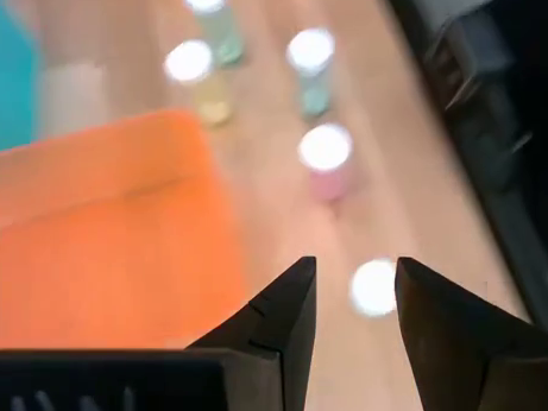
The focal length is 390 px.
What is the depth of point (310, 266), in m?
0.100
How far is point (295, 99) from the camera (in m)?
0.296
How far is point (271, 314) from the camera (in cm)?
7.2
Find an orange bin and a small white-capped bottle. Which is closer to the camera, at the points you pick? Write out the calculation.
Orange bin: at (90, 259), depth: about 26.3 cm
Small white-capped bottle: at (188, 65), depth: about 23.4 cm
Compare the depths: 23.4 < 26.3
Closer to the camera: small white-capped bottle
